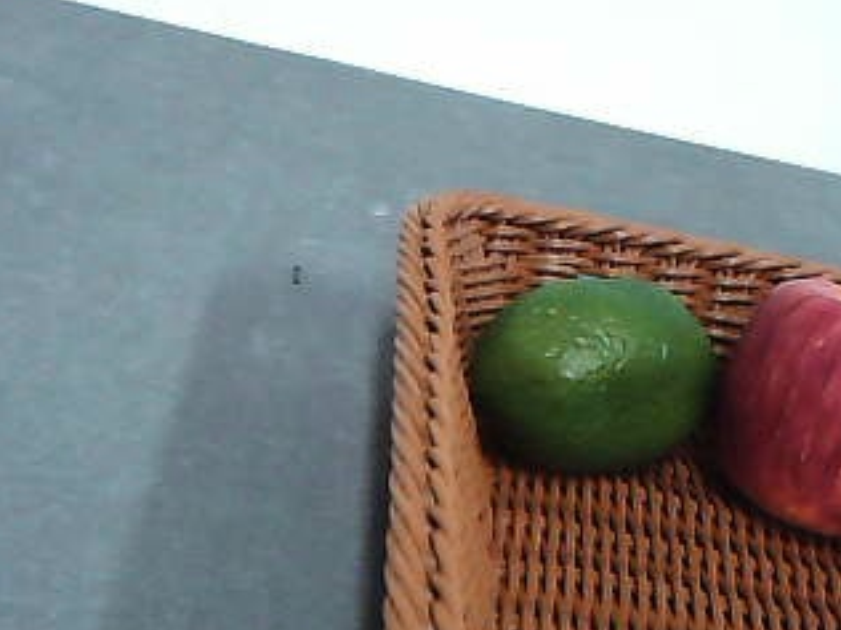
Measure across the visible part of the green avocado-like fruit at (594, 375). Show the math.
Physical size ≈ 5.7 cm
Edge pixels: (594, 277), (594, 474)
Size in the image = 474 − 277 = 197 px
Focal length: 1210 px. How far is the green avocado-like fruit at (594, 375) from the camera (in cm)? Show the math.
Distance from the camera = focal length × physical size ÷ size in the image = 1210 × 5.7 ÷ 197 = 35.0 cm
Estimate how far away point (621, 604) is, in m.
0.323
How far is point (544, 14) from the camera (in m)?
0.690
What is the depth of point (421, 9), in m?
0.689
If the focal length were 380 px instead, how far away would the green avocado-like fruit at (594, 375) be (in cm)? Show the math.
Distance from the camera = focal length × physical size ÷ size in the image = 380 × 5.7 ÷ 197 = 11.0 cm
